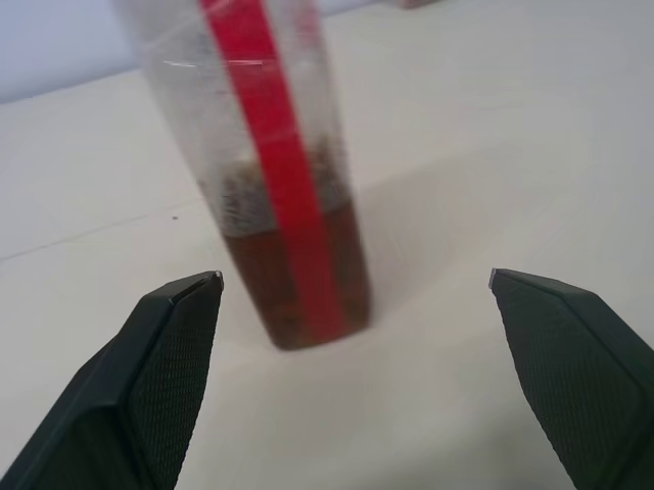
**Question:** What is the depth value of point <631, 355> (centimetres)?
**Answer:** 6.1

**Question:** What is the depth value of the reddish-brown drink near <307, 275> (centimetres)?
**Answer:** 13.1

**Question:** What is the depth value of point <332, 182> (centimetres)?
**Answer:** 11.9

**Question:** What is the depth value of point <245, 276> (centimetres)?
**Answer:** 13.3

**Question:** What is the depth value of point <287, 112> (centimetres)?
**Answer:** 10.5

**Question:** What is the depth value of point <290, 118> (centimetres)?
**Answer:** 10.6

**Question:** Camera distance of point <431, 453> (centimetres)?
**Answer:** 10.3

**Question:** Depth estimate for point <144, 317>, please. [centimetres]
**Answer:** 7.1

